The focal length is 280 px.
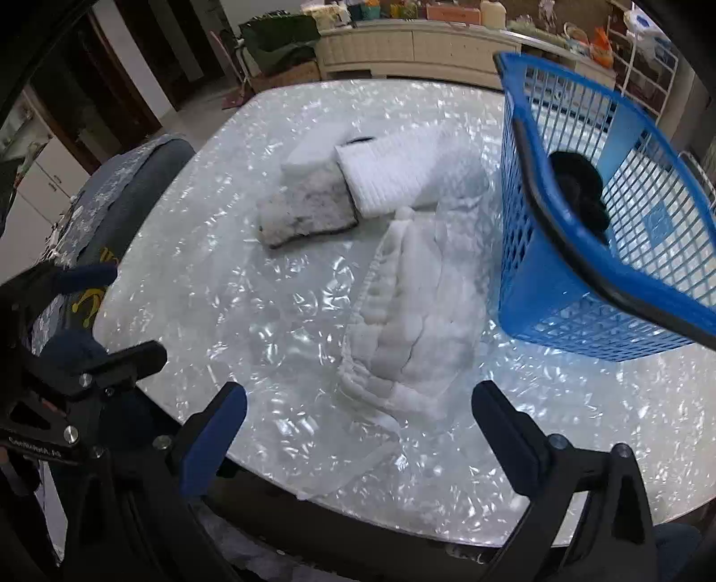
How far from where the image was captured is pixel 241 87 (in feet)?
4.36

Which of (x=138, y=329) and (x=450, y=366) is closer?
(x=450, y=366)

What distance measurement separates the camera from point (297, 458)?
0.533 ft

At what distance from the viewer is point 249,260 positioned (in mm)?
235

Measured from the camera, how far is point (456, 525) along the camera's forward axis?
0.417 feet

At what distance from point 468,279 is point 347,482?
162 mm

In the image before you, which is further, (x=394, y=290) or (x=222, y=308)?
(x=222, y=308)

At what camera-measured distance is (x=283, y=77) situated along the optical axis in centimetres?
105.2

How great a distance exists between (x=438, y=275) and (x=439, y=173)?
92mm

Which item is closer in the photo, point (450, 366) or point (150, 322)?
point (450, 366)

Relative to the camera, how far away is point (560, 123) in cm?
17.7

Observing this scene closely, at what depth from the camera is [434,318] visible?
173 millimetres

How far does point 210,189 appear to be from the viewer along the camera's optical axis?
0.30m

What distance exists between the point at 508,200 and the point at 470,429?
0.17 m

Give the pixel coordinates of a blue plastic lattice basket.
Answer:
(560,287)

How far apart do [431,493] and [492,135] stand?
1.210 ft

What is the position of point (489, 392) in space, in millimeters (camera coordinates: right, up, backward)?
(48, -33, -91)

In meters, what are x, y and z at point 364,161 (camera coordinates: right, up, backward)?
(0.004, 0.122, -0.212)
